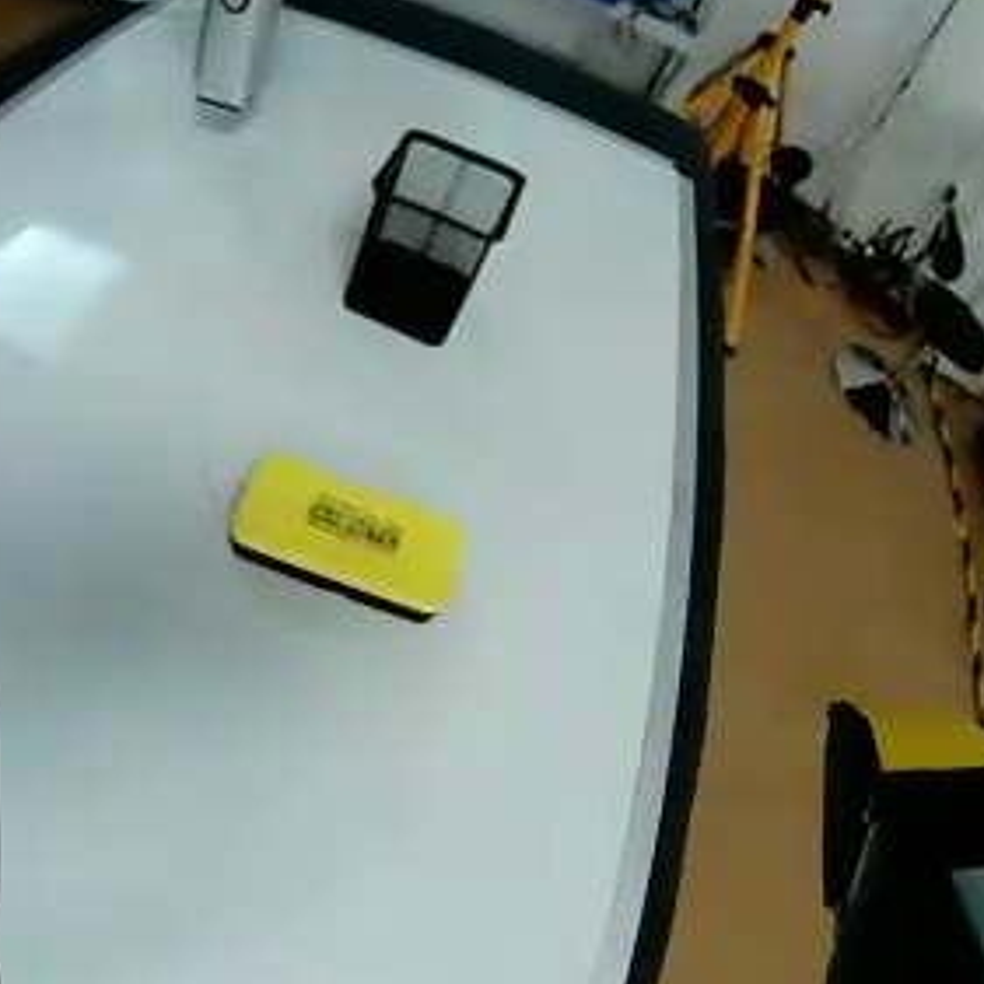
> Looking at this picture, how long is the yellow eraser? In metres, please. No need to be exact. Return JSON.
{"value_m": 0.11}
